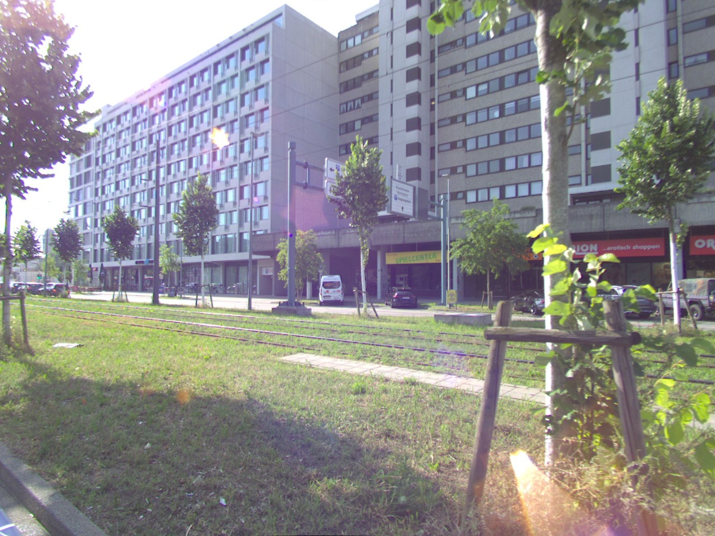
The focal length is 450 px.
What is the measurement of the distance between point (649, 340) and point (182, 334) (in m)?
11.6

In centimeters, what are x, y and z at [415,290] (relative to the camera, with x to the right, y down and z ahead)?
(590, 222, 4646)

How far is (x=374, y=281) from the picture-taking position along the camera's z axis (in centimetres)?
4857

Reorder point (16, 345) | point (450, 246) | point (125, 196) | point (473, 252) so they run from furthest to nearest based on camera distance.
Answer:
1. point (125, 196)
2. point (450, 246)
3. point (473, 252)
4. point (16, 345)

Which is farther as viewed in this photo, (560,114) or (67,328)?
(67,328)

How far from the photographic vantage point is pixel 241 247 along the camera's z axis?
178ft

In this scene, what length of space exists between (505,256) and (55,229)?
112 feet

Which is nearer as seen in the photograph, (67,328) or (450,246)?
(67,328)

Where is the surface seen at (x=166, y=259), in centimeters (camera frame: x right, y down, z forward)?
(-2270, -95, 5136)

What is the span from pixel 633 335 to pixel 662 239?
20259mm

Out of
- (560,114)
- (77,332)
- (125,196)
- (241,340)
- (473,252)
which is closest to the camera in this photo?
(560,114)

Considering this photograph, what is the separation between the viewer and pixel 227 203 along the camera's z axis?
185ft

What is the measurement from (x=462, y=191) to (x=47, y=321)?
42394mm

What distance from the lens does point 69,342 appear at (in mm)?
9624

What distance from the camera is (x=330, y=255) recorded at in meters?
46.9

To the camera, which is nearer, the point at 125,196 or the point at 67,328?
the point at 67,328

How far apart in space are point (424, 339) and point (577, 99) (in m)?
9.12

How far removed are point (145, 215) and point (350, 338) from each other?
66.3 metres

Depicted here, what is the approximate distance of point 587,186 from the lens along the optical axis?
35.9 m

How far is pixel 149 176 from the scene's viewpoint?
223 feet

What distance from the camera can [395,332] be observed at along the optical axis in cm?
1230

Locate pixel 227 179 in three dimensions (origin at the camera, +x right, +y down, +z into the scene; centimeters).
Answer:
(-1656, -1088, 5547)

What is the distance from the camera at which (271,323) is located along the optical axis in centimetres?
1483
